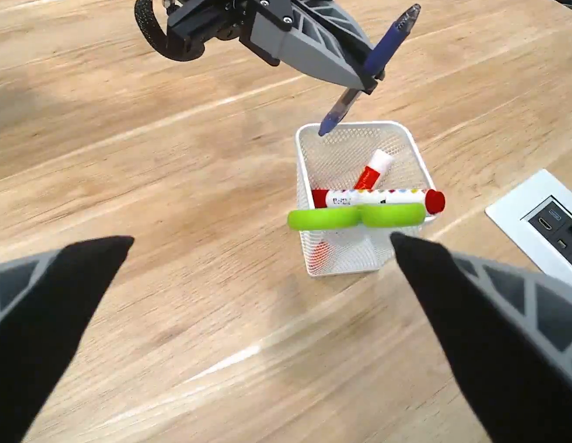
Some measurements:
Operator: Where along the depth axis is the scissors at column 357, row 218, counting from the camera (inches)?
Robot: 9.2 in
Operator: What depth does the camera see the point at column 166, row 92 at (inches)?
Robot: 19.6 in
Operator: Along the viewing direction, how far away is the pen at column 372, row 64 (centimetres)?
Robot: 24.0 cm
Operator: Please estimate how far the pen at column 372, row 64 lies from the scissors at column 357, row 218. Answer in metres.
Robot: 0.091 m
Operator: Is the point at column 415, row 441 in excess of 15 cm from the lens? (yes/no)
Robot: yes
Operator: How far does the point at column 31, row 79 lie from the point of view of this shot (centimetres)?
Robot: 48.8 cm
